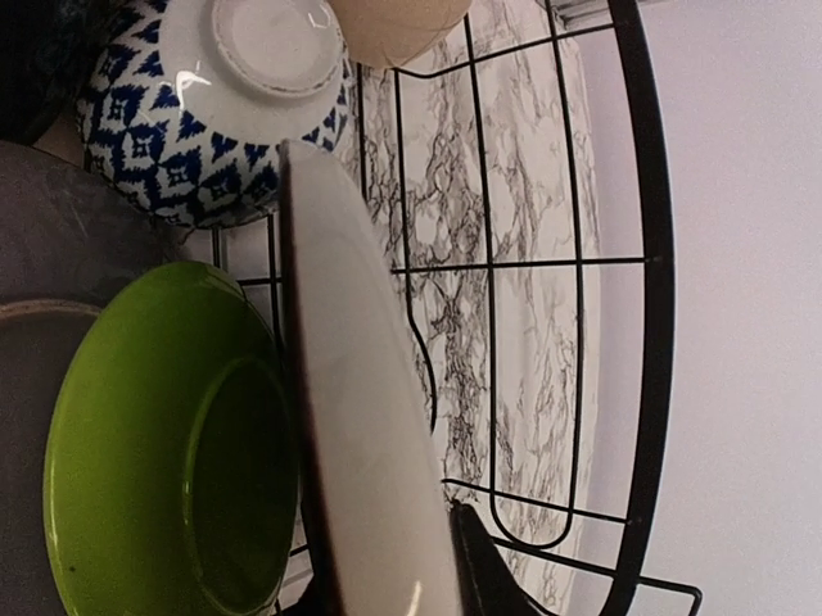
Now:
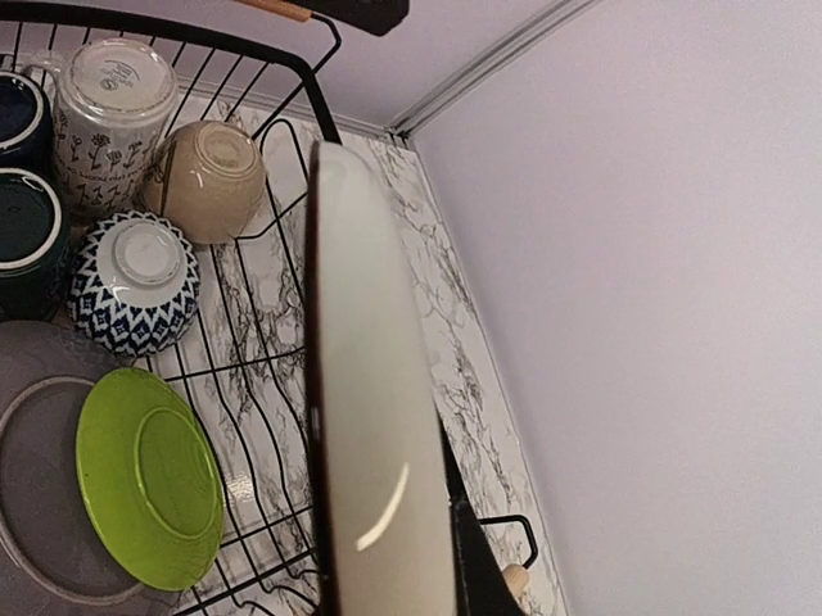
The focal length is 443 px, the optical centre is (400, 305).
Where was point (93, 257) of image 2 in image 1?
[156, 14]
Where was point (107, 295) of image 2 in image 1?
[167, 99]
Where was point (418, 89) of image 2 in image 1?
out of view
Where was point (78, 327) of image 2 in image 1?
[91, 156]
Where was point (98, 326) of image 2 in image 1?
[131, 161]
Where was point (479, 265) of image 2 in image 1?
[620, 199]
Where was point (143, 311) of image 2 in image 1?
[238, 147]
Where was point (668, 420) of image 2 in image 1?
[759, 449]
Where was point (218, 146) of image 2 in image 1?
out of view
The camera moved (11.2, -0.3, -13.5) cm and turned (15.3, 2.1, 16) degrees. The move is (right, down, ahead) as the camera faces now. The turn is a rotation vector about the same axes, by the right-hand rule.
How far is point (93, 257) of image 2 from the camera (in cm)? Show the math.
Same point in image 1: (156, 14)
Lens distortion: too large to triangulate
Depth by eye ≈ 24.6 cm
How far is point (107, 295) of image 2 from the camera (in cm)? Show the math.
Same point in image 1: (167, 99)
Lens distortion: too large to triangulate
Depth by eye ≈ 24.6 cm
